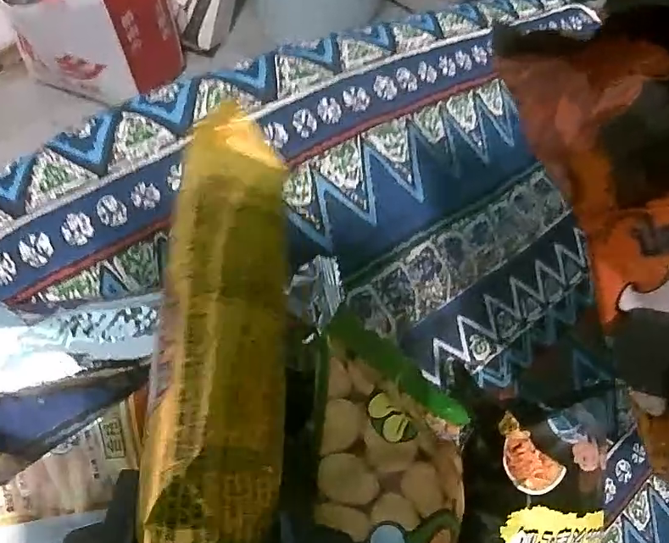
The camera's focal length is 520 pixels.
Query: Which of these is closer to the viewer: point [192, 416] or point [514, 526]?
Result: Point [192, 416]
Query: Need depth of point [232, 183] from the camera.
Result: About 13.6 centimeters
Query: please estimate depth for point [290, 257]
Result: About 19.5 centimeters
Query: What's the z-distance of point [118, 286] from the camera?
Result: About 17.1 centimeters
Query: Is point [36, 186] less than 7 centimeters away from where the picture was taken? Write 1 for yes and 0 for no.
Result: 0
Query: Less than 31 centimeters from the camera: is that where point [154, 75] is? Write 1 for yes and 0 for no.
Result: 0
